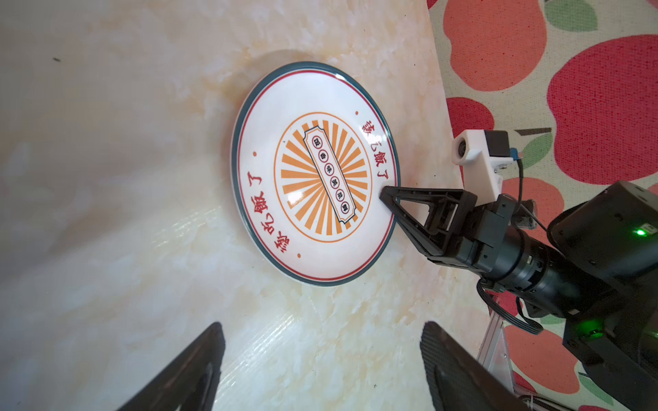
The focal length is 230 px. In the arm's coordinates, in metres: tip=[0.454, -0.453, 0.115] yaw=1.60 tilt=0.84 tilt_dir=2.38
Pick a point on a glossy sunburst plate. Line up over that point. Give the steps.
Glossy sunburst plate: pixel (314, 156)
Going straight down, the gripper lands at: (239, 284)
Offset right in the picture ~ 0.061 m
Offset up in the picture ~ 0.098 m
Picture right, in the arm's axes = (cos(yaw), sin(yaw)) = (cos(1.60), sin(1.60)) = (-0.029, 1.000)
Picture up, in the arm's axes = (-sin(yaw), cos(yaw)) = (-1.000, -0.029)
Move = offset right * picture right + offset up * picture up = 0.061 * (-0.029, 1.000) + 0.098 * (-1.000, -0.029) = (-0.100, 0.058) m
Target = tip + move = (0.454, -0.453) + (-0.100, 0.058) = (0.354, -0.395) m
Distance to move = sqrt((-0.100)**2 + 0.058**2) = 0.116 m
Lined up to begin with (within 0.02 m)? 0.116 >= 0.02, so no
